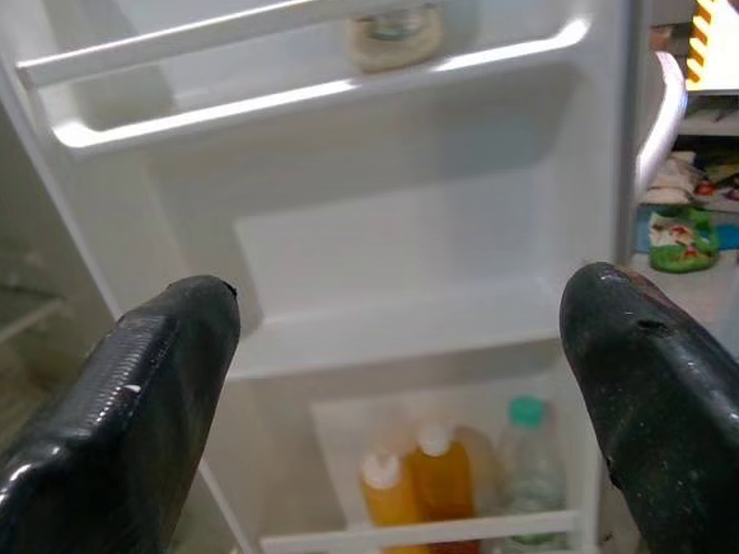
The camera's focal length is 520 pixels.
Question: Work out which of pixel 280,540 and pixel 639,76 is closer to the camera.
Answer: Pixel 639,76.

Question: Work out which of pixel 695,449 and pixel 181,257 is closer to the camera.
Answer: Pixel 695,449.

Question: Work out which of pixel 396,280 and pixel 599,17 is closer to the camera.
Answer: Pixel 599,17.

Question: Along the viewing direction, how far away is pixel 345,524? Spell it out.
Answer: Sixty-one centimetres.

